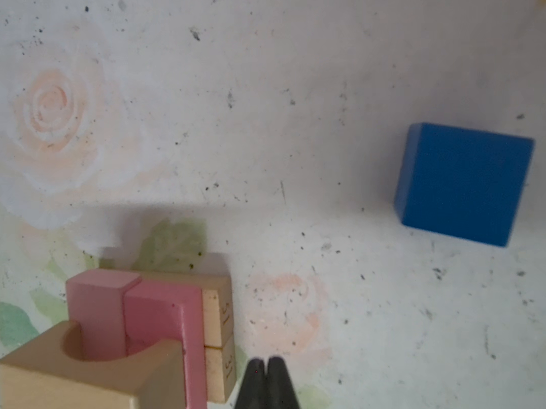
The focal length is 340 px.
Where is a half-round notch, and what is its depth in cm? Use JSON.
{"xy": [88, 391], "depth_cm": 11.0}
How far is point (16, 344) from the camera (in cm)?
20.4
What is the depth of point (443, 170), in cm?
10.0
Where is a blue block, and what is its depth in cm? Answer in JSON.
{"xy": [466, 183], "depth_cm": 9.9}
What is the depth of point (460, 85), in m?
0.122
